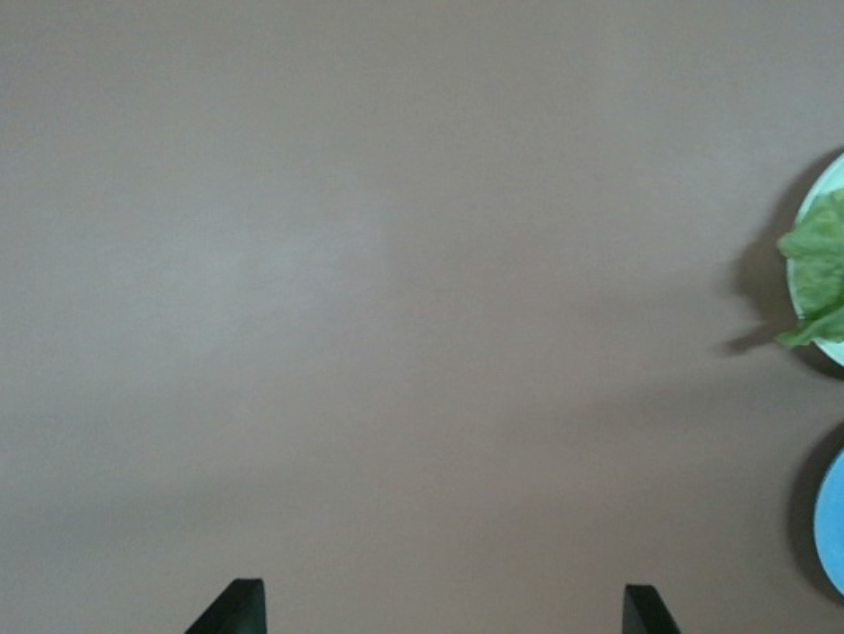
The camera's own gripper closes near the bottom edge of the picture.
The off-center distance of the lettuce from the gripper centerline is 28.4 cm to the right.
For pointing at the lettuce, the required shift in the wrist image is up.
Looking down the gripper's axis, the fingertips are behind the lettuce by 31.3 cm.
